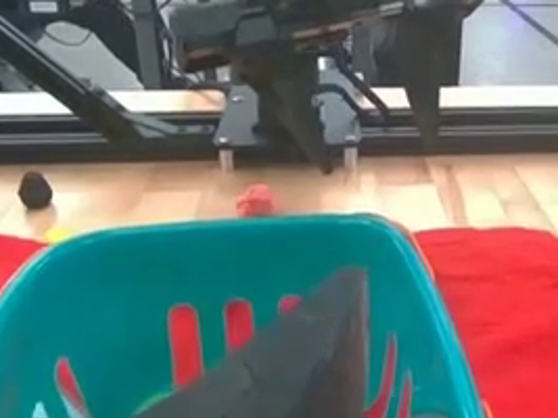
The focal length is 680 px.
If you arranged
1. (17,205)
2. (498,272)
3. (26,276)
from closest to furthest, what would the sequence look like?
(26,276) < (498,272) < (17,205)

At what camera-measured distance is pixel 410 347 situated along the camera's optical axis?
0.277 metres

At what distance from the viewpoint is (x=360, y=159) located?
0.613 meters

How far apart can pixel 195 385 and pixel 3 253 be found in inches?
17.38

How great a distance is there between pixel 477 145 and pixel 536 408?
1.076 ft

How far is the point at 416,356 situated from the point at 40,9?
6.358 ft

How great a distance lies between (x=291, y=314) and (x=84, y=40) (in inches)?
82.23

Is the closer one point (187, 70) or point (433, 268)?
point (187, 70)

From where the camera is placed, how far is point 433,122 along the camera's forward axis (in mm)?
385

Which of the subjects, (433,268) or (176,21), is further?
(433,268)

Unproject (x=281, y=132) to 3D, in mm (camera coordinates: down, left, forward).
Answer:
(-68, -4, 609)

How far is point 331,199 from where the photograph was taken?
1.790 feet

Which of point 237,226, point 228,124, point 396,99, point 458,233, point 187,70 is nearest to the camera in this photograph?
point 237,226

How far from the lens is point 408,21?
379 millimetres

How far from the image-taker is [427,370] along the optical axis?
249 millimetres

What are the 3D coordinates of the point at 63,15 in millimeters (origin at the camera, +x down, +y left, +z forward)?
(-528, 573, 1974)

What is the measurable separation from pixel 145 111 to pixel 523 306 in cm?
44.0

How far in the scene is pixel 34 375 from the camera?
11.27 inches

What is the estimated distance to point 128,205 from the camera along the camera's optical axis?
55.9cm

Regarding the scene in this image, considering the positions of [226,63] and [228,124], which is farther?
[228,124]

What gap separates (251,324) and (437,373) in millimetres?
138

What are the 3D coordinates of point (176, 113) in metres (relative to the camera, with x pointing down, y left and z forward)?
(-0.091, 0.094, 0.678)

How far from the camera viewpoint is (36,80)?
23.57 inches
